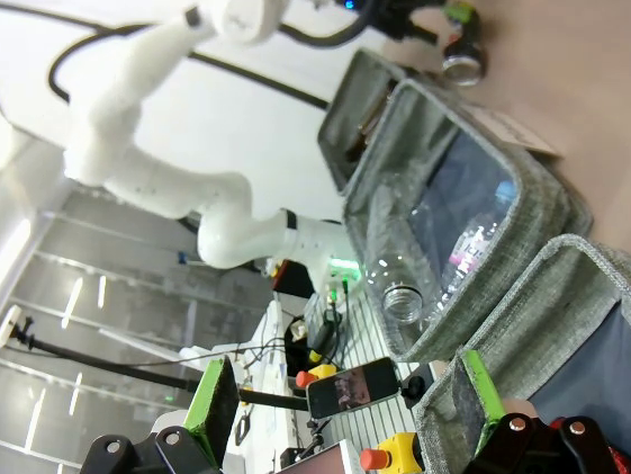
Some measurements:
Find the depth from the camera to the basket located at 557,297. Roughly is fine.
27 centimetres
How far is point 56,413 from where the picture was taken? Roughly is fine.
233 centimetres
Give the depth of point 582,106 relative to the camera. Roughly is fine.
34 centimetres
